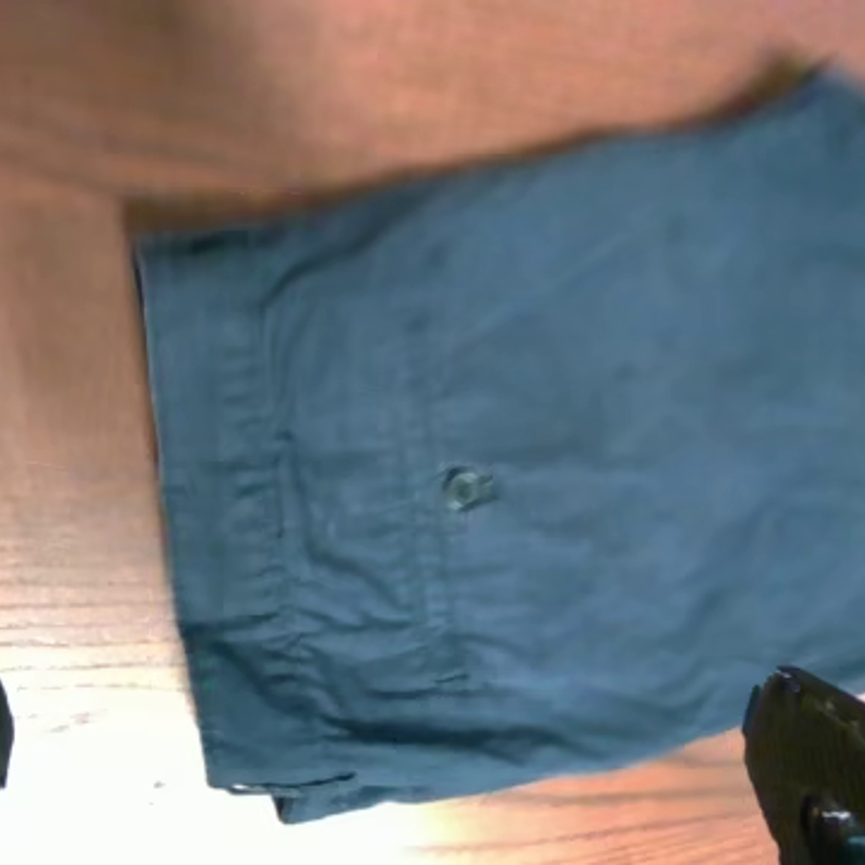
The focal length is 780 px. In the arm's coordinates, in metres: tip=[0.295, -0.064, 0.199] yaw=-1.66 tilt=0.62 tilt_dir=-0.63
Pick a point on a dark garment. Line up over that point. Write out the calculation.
Dark garment: at (609, 416)
Going straight down, the gripper lands at: (191, 559)
Gap right in the picture ≈ 0.169 m
Gap up in the picture ≈ 0.056 m
Picture right, in the arm's axes = (cos(yaw), sin(yaw)) = (cos(-1.66), sin(-1.66)) = (-0.089, -0.996)
Picture up, in the arm's axes = (-sin(yaw), cos(yaw)) = (0.996, -0.089)
Move = gap right · picture right + gap up · picture up = 0.169 · (-0.089, -0.996) + 0.056 · (0.996, -0.089) = (0.041, -0.173) m
Target = tip + move = (0.295, -0.064) + (0.041, -0.173) = (0.336, -0.237) m
Distance to move = √(0.041² + (-0.173)²) = 0.178 m
Lined up already (within 0.02 m)? 0.178 ≥ 0.02, so no
